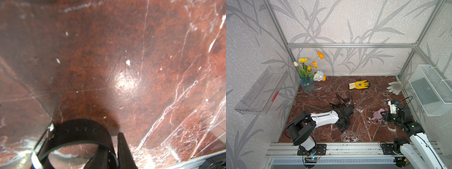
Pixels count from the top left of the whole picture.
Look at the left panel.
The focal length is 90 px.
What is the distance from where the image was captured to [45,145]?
0.219 ft

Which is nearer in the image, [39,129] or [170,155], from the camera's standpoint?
[39,129]

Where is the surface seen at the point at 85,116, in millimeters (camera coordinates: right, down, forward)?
(-23, 25, 79)

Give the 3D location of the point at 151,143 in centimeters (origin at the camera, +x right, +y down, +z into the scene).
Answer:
(5.3, 7.5, 12.8)

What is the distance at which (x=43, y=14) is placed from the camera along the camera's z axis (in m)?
0.05

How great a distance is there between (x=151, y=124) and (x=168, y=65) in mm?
65

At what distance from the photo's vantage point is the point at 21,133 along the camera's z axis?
0.232 feet

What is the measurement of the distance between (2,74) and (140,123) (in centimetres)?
11.2

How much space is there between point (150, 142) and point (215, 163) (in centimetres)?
24.7

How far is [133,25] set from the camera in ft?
0.19

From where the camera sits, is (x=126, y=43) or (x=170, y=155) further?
(x=170, y=155)

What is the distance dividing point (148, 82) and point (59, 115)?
0.247 feet

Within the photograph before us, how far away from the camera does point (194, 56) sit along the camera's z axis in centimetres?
8.0

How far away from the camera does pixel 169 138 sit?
0.14 metres

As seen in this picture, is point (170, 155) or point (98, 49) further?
point (170, 155)

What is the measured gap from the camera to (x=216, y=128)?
0.16m

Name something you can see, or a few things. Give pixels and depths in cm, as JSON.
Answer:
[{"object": "black watch", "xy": [79, 131], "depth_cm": 7.0}, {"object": "brown marble table", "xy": [125, 50], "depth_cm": 6.3}]

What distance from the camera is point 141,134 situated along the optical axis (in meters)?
0.11
